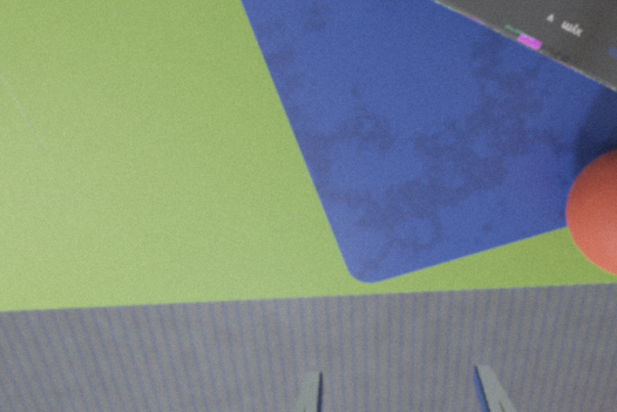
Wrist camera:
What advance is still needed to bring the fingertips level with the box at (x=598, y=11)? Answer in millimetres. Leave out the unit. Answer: 45
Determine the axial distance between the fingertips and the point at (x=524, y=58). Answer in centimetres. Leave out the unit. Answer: 9.9
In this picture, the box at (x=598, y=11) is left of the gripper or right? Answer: right
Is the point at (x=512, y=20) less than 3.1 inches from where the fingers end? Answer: Nope.
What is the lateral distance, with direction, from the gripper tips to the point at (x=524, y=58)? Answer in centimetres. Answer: 6.0 right
